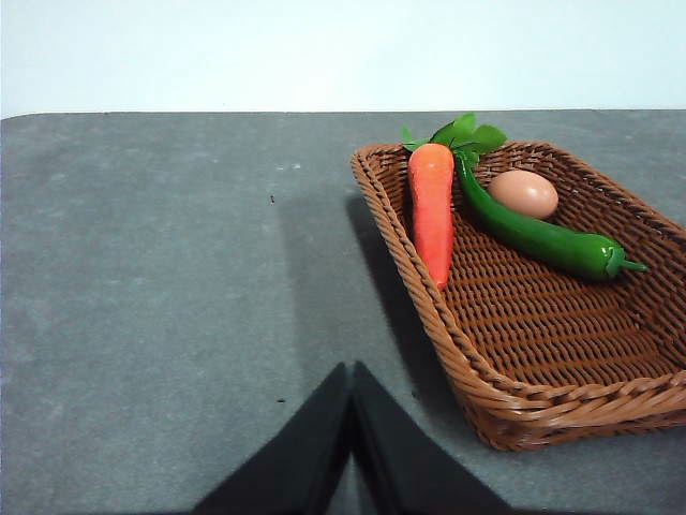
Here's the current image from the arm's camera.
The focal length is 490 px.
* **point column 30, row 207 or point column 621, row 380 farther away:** point column 30, row 207
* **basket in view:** true
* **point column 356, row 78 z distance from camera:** 721 millimeters
